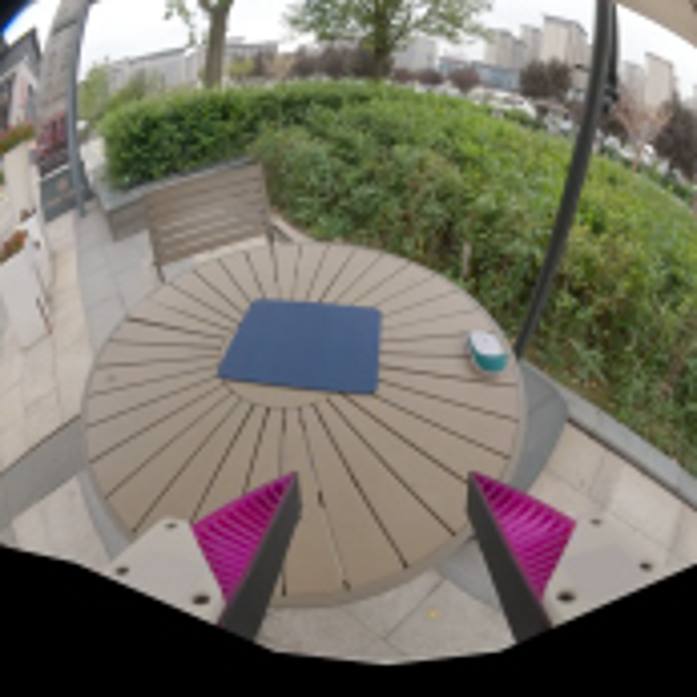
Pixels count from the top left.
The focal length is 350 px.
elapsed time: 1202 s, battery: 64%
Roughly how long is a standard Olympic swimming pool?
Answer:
50 metres
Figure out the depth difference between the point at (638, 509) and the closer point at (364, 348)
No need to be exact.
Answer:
about 399 mm
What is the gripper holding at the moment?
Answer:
Nothing, it is empty.
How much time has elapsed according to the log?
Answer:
The elapsed time is 1202 s.
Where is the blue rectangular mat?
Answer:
The blue mat is lying on the round slatted table.
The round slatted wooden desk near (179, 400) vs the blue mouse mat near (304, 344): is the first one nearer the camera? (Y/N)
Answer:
Y
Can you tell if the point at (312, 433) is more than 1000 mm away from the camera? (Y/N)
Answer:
N
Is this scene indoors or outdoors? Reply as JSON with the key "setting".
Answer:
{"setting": "outdoors"}
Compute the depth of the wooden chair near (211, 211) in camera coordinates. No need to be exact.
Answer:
about 1139 mm
